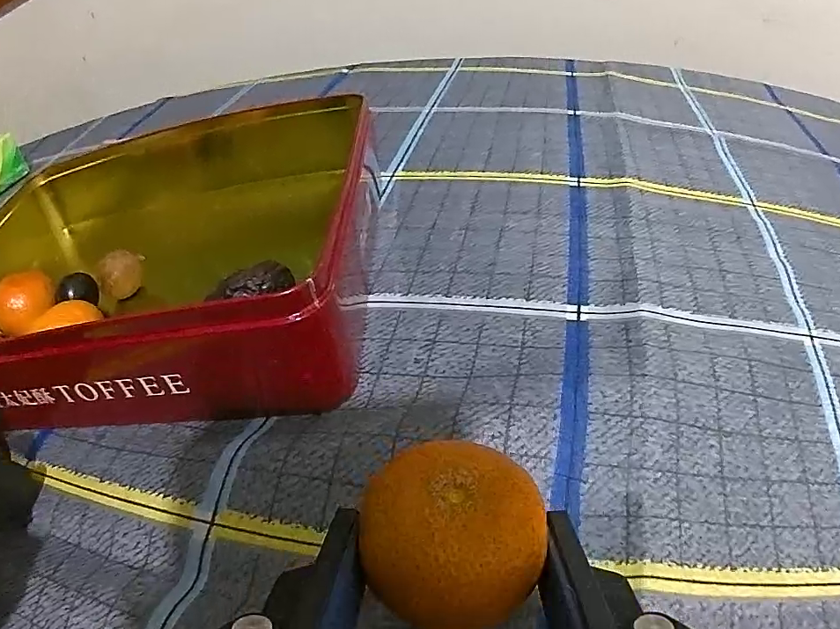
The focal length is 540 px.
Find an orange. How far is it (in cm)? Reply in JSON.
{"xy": [451, 518], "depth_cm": 9.9}
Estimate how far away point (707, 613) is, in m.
0.128
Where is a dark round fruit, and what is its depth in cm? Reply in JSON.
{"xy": [79, 288], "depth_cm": 21.1}
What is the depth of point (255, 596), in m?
0.139
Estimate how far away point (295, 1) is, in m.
0.509
